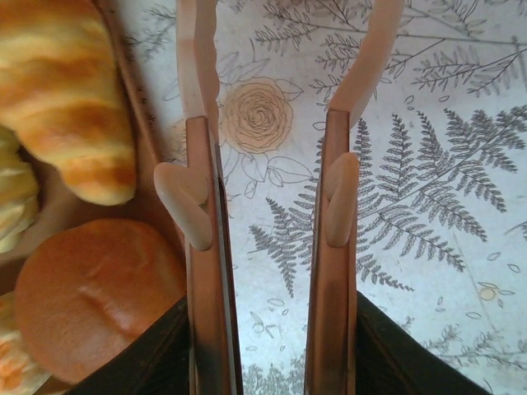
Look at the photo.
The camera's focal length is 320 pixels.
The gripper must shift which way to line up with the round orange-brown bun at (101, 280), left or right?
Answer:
I'm going with left.
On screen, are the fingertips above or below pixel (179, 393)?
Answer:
In the image, the fingertips are above pixel (179, 393).
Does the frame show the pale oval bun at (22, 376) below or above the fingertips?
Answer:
In the frame, the pale oval bun at (22, 376) is below the fingertips.
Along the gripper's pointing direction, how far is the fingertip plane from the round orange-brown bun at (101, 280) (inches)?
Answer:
The round orange-brown bun at (101, 280): 1.9 in.
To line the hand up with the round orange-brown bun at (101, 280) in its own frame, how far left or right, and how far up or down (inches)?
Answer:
Go 3.2 in left and 1.2 in down.
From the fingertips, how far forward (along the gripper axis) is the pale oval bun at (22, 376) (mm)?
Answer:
41 mm.
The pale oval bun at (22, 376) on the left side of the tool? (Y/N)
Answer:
Y
